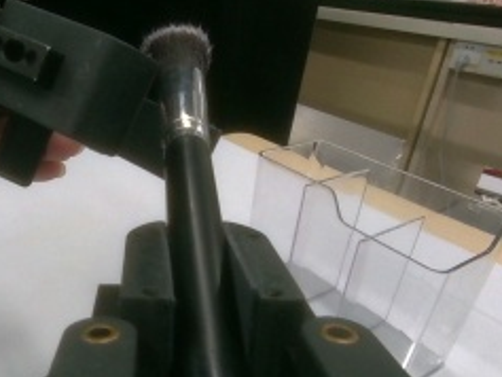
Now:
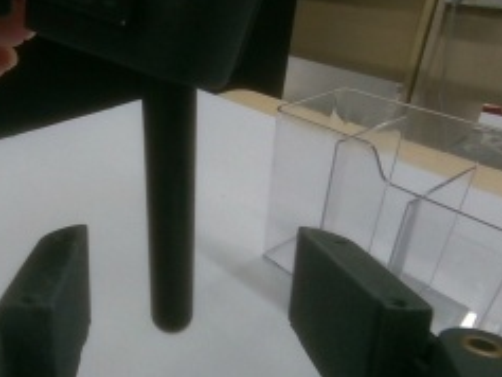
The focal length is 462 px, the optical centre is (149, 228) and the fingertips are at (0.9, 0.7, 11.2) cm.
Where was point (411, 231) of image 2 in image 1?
[363, 267]
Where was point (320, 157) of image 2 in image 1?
[292, 198]
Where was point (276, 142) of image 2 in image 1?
[257, 182]
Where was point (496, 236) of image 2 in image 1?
[425, 273]
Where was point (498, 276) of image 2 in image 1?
[429, 308]
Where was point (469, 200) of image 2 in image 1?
[419, 243]
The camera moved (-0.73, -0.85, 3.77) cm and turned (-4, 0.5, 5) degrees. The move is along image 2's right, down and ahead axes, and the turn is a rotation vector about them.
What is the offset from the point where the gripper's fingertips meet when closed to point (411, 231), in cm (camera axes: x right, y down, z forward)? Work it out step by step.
Same point in image 1: (363, 267)
Lens distortion: small
With the camera's turn undone = (363, 267) rotated by (4, -0.5, -5) degrees = (359, 216)
Disparity in x = 359 − 411 = -52 px
Pixels from centre = 359 − 149 = 210 px
Depth = (focal length × move right − pixels from centre × move ahead) / disparity = (462 × (-0.73) − 210 × 3.77) / (-52) = (-337.26 − 791.7) / (-52) = -1128.96 / (-52) = 21.7 cm
Right of the camera = (x − centre x) × depth / focal length = (411 − 149) × 21.7 / 462 = 12.3 cm
Down from the camera = (y − centre y) × depth / focal length = (231 − 228) × 21.7 / 462 = 0.1 cm
Offset = (right, down, depth) − fingertips = (12.3, 0.1, 21.7) − (0.9, 0.7, 11.2) = (11.4, -0.6, 10.5) cm
Would closing now pinch that exact spot? no
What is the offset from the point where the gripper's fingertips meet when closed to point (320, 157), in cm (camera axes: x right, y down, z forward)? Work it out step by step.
Same point in image 1: (292, 198)
Lens distortion: small
With the camera's turn undone = (292, 198) rotated by (4, -0.5, -5) degrees = (284, 153)
Disparity in x = 284 − 320 = -36 px
Pixels from centre = 284 − 149 = 135 px
Depth = (focal length × move right − pixels from centre × move ahead) / disparity = (462 × (-0.73) − 135 × 3.77) / (-36) = (-337.26 − 508.95) / (-36) = -846.21 / (-36) = 23.5 cm
Right of the camera = (x − centre x) × depth / focal length = (320 − 149) × 23.5 / 462 = 8.7 cm
Down from the camera = (y − centre y) × depth / focal length = (157 − 228) × 23.5 / 462 = -3.6 cm
Offset = (right, down, depth) − fingertips = (8.7, -3.6, 23.5) − (0.9, 0.7, 11.2) = (7.8, -4.3, 12.3) cm
Would closing now pinch that exact spot? no
